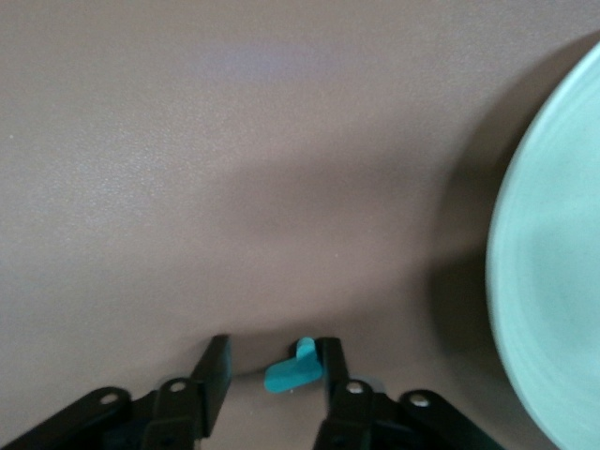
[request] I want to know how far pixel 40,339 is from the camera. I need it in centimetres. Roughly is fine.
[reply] 15
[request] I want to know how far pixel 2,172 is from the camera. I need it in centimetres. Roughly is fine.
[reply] 14
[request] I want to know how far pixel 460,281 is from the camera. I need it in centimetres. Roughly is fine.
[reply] 15
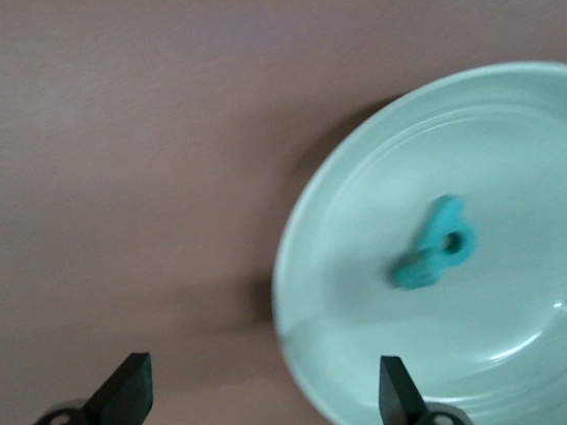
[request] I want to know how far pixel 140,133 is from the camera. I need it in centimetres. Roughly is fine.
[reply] 18
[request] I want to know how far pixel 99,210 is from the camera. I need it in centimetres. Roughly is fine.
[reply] 19
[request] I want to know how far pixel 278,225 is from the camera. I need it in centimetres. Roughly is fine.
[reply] 20
